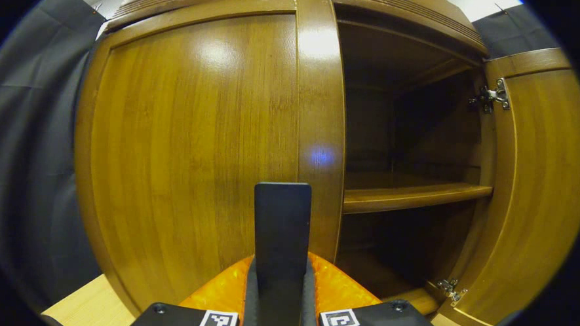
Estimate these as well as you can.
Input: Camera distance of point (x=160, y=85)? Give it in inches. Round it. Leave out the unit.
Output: 6
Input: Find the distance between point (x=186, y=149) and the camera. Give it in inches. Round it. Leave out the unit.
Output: 6
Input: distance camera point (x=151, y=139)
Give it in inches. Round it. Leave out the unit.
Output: 6
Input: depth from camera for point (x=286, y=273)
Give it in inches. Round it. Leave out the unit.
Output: 4
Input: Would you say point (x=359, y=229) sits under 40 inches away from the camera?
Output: Yes
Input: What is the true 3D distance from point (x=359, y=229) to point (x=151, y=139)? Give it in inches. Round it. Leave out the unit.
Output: 21
